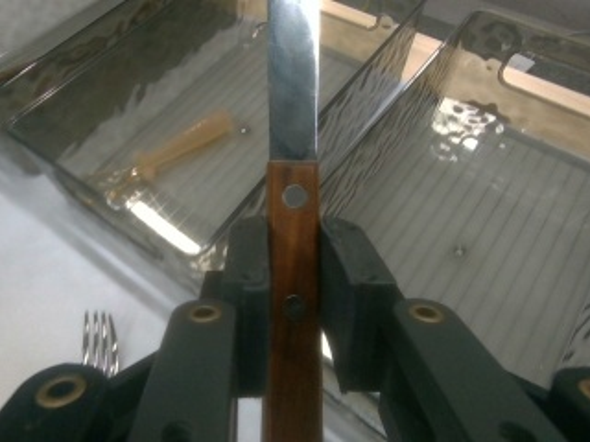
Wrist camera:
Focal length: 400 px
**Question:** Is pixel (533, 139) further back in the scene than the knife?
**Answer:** yep

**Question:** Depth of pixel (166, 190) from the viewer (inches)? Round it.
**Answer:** 11 inches

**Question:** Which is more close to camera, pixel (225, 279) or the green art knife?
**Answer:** not in view

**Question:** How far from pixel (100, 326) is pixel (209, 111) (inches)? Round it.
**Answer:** 7 inches

